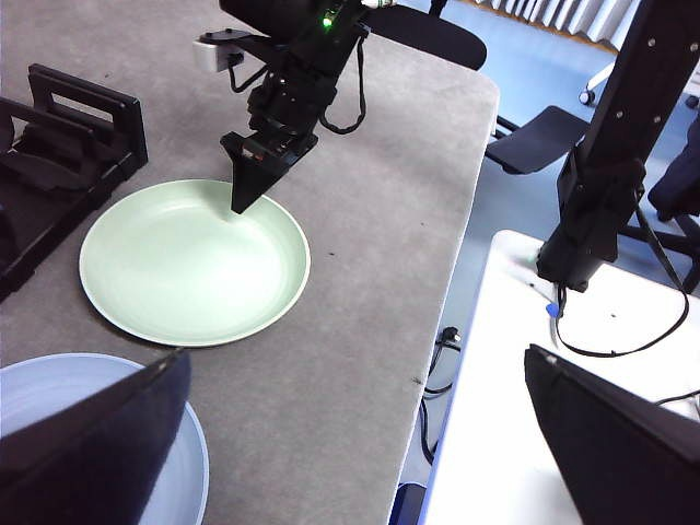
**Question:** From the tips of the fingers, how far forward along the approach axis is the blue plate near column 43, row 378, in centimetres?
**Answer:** Approx. 20.1 centimetres.

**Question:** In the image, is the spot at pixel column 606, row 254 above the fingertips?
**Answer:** Yes.

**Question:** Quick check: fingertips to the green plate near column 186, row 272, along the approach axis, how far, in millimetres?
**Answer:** Looks like 325 millimetres.

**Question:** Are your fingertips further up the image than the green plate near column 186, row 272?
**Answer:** No.

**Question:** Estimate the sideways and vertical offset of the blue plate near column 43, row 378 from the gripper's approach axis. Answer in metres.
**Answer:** To center the blue plate near column 43, row 378 on the tool axis, the gripper moves 0.233 metres to the left and 0.138 metres down.

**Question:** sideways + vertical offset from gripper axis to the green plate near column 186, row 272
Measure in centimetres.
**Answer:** The sideways and vertical offset from the gripper's axis to the green plate near column 186, row 272 is 16.3 centimetres to the left and 10.2 centimetres down.

